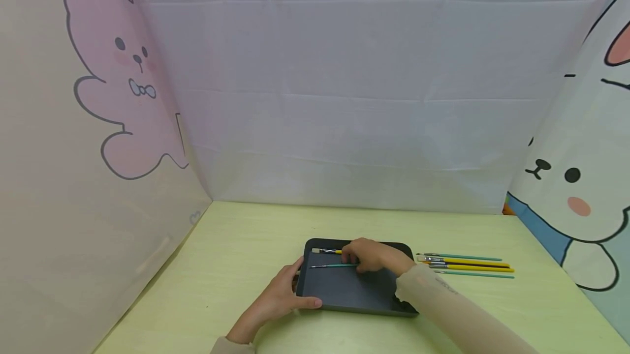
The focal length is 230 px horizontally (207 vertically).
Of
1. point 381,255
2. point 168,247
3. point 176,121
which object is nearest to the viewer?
point 381,255

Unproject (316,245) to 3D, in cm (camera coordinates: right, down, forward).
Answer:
(-0.1, 20.5, 63.5)

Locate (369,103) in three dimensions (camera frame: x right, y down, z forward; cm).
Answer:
(11.9, -18.3, 53.1)

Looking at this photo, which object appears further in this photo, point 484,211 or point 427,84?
point 484,211

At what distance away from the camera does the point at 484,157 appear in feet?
2.034

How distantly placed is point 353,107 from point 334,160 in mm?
158

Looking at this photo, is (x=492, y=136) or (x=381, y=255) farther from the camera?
(x=492, y=136)

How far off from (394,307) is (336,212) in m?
0.320

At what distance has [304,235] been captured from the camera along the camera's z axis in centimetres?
66.4

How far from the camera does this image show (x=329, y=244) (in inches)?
25.22

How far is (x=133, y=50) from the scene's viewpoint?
52.1 cm

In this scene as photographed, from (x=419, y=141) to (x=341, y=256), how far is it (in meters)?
0.375

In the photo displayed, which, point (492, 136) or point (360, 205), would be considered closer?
point (492, 136)

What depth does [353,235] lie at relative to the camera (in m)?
0.660

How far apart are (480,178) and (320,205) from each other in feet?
1.528

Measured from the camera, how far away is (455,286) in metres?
0.524

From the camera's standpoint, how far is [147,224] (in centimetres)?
52.5

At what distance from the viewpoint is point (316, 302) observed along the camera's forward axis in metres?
0.468

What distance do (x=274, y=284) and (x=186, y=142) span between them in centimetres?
53.3

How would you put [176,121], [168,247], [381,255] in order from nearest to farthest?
[381,255], [168,247], [176,121]

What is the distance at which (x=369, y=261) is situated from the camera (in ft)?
1.583

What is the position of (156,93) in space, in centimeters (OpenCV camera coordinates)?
(-40.8, -23.5, 59.9)

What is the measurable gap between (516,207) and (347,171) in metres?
0.513
